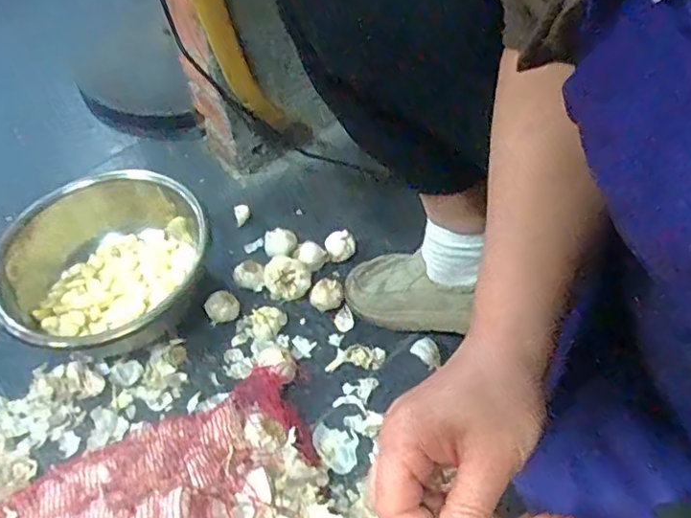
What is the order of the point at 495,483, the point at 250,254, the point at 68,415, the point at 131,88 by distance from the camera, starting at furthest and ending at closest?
the point at 131,88
the point at 250,254
the point at 68,415
the point at 495,483

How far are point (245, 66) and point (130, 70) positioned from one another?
13.77 inches

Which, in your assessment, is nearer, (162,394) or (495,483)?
(495,483)

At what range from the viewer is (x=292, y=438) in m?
0.61

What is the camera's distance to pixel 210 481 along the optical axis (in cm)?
56.5

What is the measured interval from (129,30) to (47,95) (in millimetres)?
205

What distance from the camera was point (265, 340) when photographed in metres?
0.73

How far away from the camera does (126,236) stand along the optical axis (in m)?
0.83

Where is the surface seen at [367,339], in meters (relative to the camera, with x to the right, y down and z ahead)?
(0.028, 0.101, 0.732)

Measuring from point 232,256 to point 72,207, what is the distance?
0.24 m

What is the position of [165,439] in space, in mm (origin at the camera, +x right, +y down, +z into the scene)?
(-192, 192, 620)

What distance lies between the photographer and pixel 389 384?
0.69 m

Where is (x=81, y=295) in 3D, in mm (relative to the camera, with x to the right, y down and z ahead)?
(-348, 48, 763)

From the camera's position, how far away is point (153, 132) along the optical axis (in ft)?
3.15

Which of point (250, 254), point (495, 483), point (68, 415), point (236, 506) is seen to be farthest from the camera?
point (250, 254)

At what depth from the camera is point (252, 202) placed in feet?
2.92

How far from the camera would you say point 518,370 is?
30.1cm

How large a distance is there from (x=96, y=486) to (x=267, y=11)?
1.963 ft

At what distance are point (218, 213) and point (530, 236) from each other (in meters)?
0.63

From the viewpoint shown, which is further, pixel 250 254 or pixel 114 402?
pixel 250 254

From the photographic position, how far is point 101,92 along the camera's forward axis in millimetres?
1034

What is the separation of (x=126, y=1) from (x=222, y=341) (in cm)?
53.0

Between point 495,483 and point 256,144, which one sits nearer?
point 495,483
